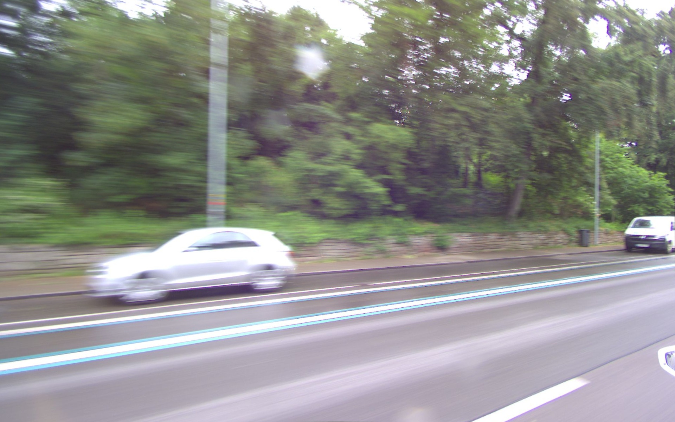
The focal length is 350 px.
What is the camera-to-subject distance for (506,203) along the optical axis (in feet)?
78.9

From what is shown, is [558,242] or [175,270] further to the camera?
[558,242]

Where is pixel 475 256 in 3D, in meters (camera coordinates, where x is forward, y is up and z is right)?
(14.33, -1.73, 5.59)

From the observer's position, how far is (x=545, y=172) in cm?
2198

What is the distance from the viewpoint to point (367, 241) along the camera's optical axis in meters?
13.9

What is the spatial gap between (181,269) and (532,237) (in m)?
18.9

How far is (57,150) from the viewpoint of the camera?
12.9 m

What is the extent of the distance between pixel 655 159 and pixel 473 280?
102 feet

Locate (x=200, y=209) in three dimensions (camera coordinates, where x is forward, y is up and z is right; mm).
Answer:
(11768, 124, -4749)

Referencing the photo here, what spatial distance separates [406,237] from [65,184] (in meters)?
13.2

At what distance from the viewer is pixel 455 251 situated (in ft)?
53.1

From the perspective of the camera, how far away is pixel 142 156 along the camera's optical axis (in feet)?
36.1

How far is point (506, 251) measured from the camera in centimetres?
1636

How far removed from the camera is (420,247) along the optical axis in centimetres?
1538

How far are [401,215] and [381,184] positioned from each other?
1.96 metres

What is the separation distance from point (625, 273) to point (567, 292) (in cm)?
439

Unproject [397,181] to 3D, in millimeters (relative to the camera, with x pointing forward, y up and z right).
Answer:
(15874, 1405, 2630)

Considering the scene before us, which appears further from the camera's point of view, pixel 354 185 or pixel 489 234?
pixel 489 234

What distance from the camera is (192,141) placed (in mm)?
11692

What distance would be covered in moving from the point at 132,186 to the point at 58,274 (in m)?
5.05

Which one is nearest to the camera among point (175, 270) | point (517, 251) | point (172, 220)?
point (175, 270)

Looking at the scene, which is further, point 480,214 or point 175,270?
point 480,214

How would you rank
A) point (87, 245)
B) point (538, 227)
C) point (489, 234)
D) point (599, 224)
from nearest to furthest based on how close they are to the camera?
point (87, 245) → point (489, 234) → point (538, 227) → point (599, 224)
